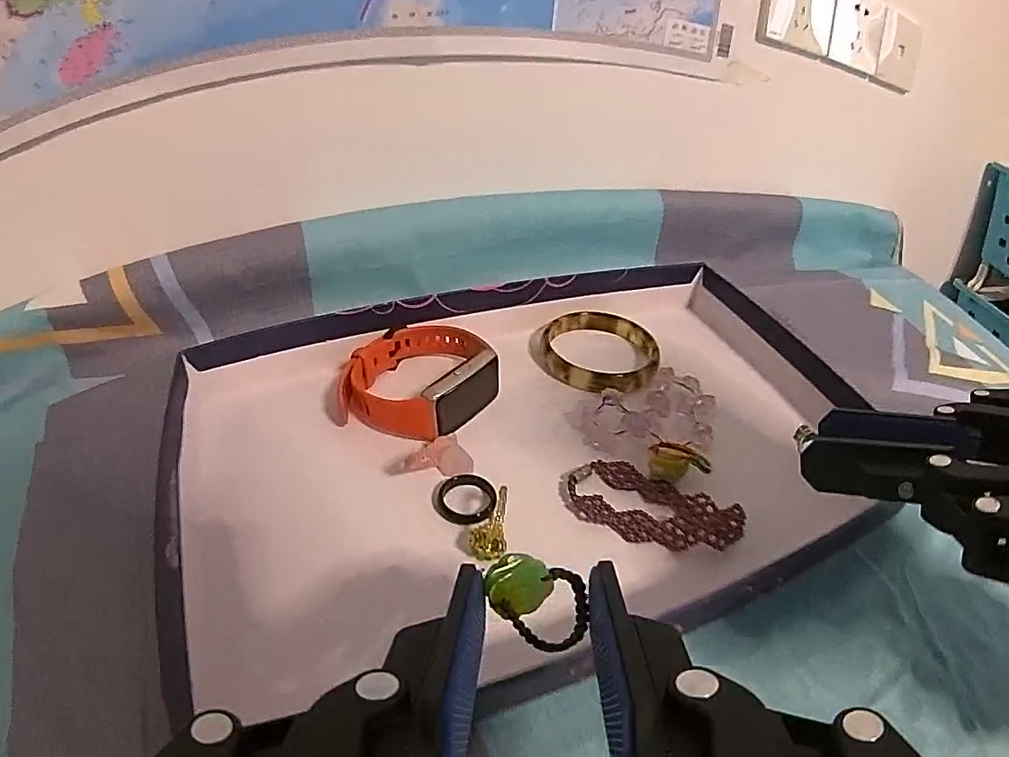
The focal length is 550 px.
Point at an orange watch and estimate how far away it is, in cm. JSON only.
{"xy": [456, 397], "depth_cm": 22.3}
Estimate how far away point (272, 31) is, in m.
0.211
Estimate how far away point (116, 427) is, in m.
0.213
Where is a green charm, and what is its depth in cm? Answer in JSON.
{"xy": [517, 583], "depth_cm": 11.8}
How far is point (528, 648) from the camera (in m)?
0.167
